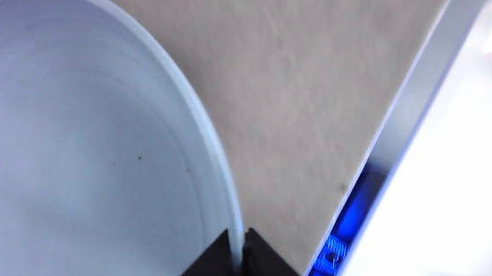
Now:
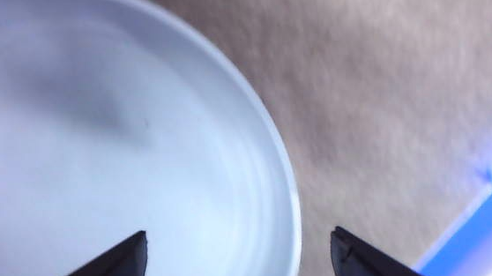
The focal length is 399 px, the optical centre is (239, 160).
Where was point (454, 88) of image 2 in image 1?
[323, 163]
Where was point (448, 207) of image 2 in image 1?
[333, 215]
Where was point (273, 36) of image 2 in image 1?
[246, 148]
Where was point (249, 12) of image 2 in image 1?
[236, 139]
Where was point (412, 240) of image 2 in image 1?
[320, 234]
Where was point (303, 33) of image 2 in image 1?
[259, 146]
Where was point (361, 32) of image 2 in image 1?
[282, 144]
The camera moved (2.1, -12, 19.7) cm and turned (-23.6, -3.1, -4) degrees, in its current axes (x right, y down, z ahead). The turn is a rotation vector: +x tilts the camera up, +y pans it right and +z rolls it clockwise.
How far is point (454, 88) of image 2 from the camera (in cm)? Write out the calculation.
In image 1: (323, 163)
Lens distortion: small
Without the rotation = (323, 163) rotated by (23.6, 3.1, 4) degrees = (360, -4)
Parallax in x = 360 − 454 = -94 px
Pixels from centre = 360 − 239 = 121 px
Depth = (focal length × move right − pixels from centre × move ahead) / parallax = (399 × 2.1 − 121 × 19.7) / (-94) = (837.9 − 2383.7) / (-94) = -1545.8 / (-94) = 16.4 cm
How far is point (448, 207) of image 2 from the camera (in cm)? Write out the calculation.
In image 1: (333, 215)
Lens distortion: small
Without the rotation = (333, 215) rotated by (23.6, 3.1, 4) degrees = (361, 55)
Parallax in y = 55 − 207 = -152 px
Pixels from centre = 55 − 160 = -105 px
Depth = (focal length × move down − pixels from centre × move ahead) / parallax = (399 × (-12) − (-105) × 19.7) / (-152) = (-4788 − (-2068.5)) / (-152) = -2719.5 / (-152) = 17.9 cm
